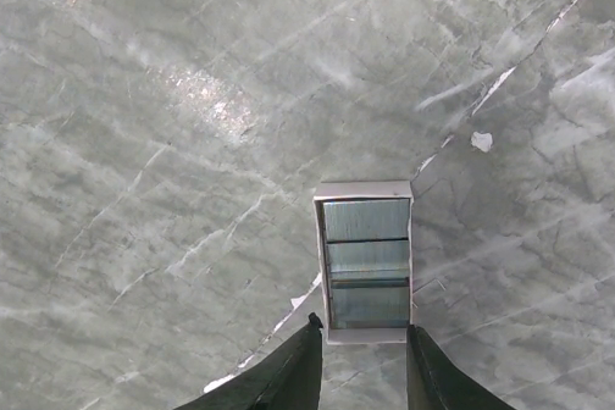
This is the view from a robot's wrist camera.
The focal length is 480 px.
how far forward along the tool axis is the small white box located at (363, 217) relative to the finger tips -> Around 1.0 in forward.
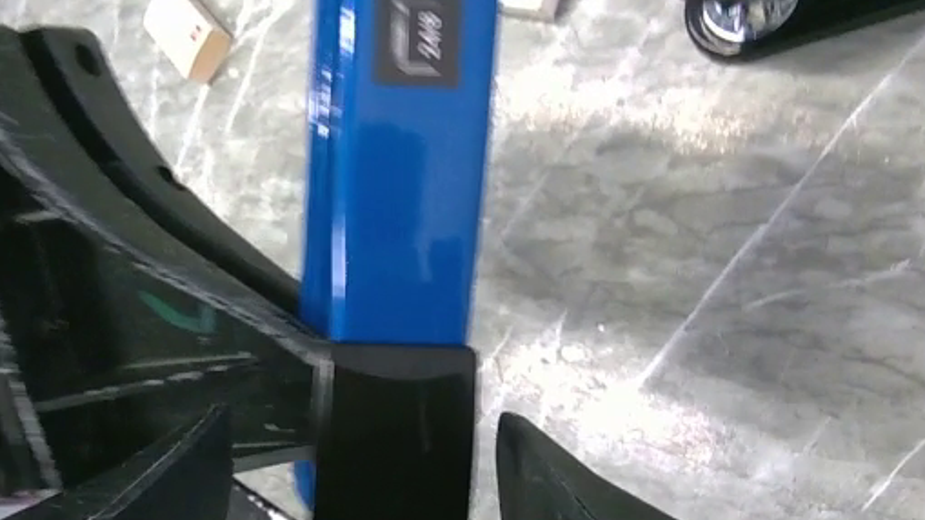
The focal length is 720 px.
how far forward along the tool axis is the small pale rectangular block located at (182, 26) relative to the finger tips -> Around 11.7 in forward.
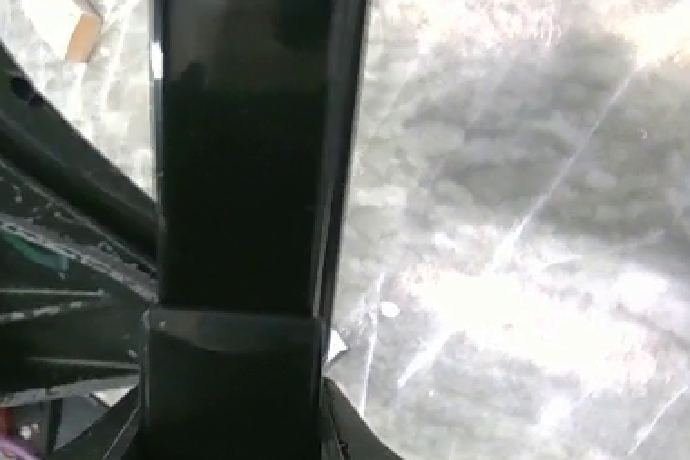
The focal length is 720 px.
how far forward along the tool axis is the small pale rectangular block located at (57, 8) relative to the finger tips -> Around 12.8 in forward.
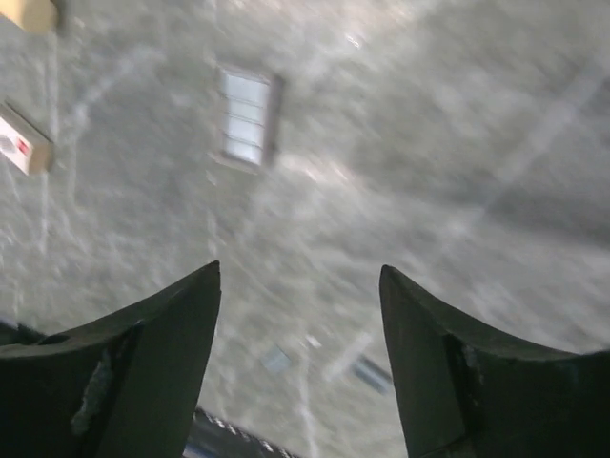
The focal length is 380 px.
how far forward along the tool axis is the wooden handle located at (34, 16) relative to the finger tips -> Around 6.5 in forward.
